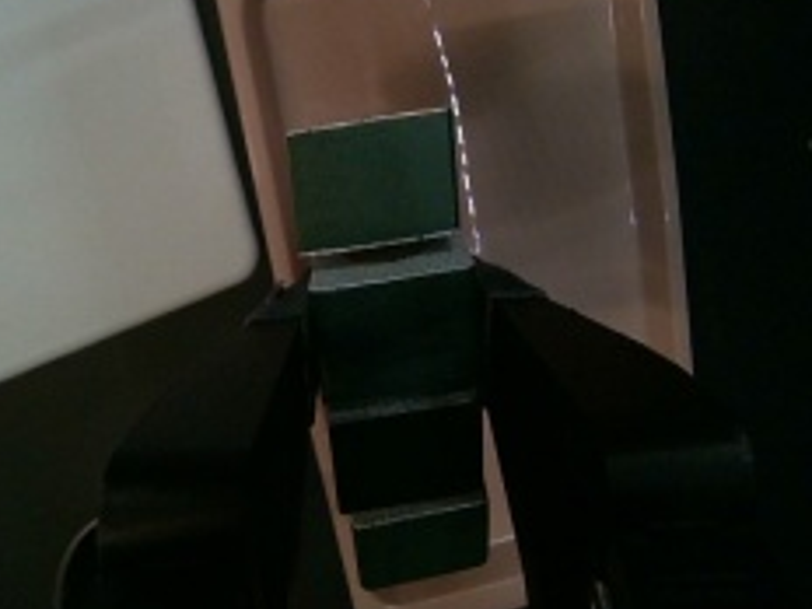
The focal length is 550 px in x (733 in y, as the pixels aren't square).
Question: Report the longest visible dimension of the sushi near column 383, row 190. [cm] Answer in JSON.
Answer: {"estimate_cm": 3.3}

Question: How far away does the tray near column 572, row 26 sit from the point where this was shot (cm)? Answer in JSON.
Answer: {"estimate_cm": 20.3}

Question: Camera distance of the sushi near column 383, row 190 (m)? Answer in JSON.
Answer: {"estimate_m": 0.117}

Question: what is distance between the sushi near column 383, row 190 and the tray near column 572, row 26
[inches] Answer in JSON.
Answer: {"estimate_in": 4.9}

